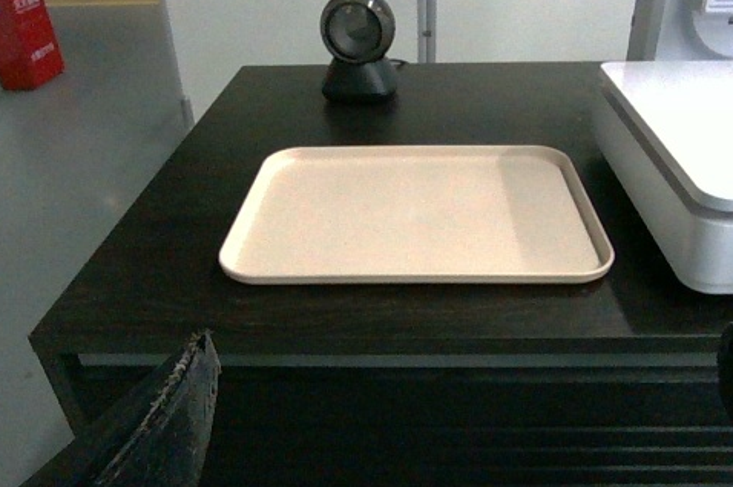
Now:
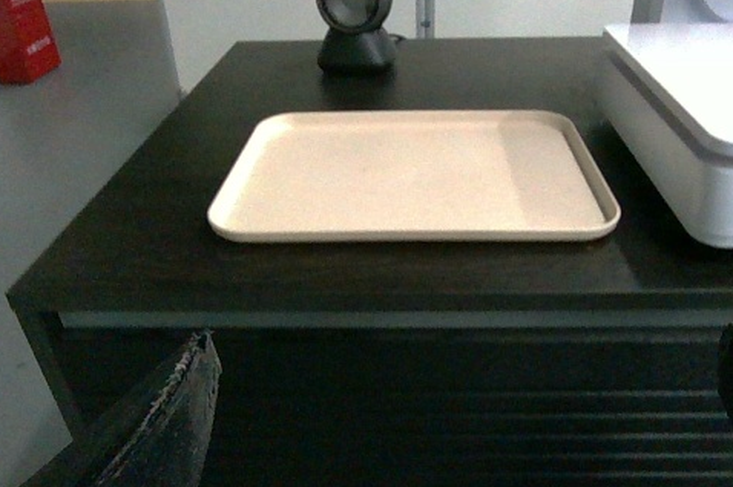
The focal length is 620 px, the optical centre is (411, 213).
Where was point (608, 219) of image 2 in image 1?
[602, 263]
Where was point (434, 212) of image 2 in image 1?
[436, 252]
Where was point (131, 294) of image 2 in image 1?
[147, 337]
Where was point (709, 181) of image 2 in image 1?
[697, 231]
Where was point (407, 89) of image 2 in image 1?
[409, 118]
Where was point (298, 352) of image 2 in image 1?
[306, 391]
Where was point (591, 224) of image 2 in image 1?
[585, 267]
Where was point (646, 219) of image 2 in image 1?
[638, 262]
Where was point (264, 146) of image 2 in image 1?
[271, 182]
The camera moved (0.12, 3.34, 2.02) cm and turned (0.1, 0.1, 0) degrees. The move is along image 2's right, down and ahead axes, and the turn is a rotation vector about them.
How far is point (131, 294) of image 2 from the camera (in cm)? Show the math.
Match in image 1: (147, 337)
Lens distortion: small
With the camera's turn undone = (147, 337) rotated by (-0.1, -0.1, 0) degrees = (146, 338)
Parallax in y = 338 − 294 = 44 px
Pixels from centre = 338 − 213 = 125 px
Depth = (focal length × move down − pixels from centre × move ahead) ÷ parallax = (620 × 3.34 − 125 × 2.02) ÷ 44 = (2070.8 − 252.5) ÷ 44 = 1818.3 ÷ 44 = 41.3 cm
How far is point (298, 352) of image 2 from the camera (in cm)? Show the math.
Match in image 1: (306, 391)
Lens distortion: small
With the camera's turn undone = (306, 391) rotated by (-0.1, -0.1, 0) degrees = (305, 392)
Parallax in y = 392 − 352 = 40 px
Pixels from centre = 392 − 213 = 179 px
Depth = (focal length × move down − pixels from centre × move ahead) ÷ parallax = (620 × 3.34 − 179 × 2.02) ÷ 40 = (2070.8 − 361.58) ÷ 40 = 1709.22 ÷ 40 = 42.7 cm
